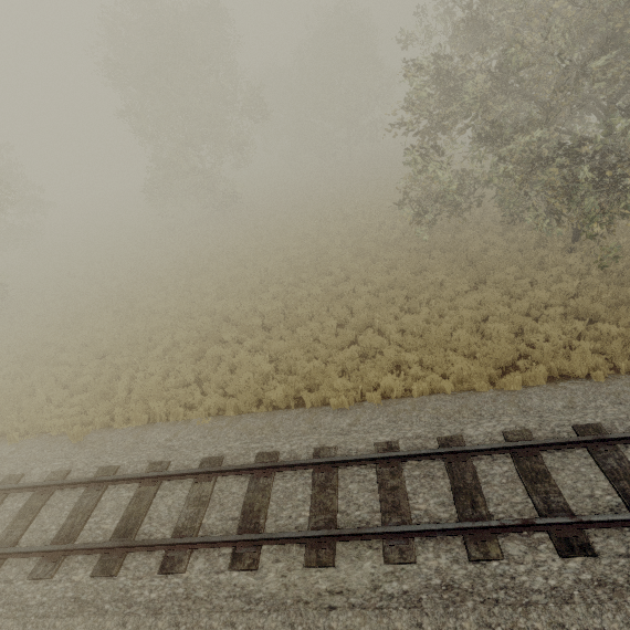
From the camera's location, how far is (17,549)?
7295 mm

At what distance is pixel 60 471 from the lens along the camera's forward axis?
9.18m

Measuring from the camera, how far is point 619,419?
7076 millimetres

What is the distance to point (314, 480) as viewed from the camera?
736 cm

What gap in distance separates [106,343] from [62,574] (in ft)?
34.0

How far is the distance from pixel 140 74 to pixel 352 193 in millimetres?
17123

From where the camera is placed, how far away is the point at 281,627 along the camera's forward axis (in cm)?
547

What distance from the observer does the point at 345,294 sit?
15293 millimetres

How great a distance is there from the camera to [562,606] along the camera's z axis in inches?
193

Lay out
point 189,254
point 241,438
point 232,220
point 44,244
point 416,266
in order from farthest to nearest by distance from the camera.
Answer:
point 44,244, point 232,220, point 189,254, point 416,266, point 241,438

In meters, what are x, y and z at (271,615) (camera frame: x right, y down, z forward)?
(-0.71, 4.95, 5.64)

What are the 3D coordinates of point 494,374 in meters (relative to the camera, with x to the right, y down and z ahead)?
(4.93, 1.63, 9.43)

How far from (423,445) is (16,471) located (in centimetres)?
1066

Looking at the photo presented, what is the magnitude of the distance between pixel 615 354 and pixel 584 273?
478 centimetres

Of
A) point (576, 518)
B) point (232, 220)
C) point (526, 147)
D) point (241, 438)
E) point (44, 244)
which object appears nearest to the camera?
point (576, 518)

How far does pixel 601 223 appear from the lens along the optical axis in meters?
9.94

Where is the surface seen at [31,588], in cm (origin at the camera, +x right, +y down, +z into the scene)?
(-541, 524, 677)

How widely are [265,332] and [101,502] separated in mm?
7742

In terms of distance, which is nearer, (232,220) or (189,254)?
(189,254)

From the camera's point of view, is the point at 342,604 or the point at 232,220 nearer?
the point at 342,604

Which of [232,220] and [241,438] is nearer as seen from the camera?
[241,438]

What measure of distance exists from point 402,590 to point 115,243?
33024 mm
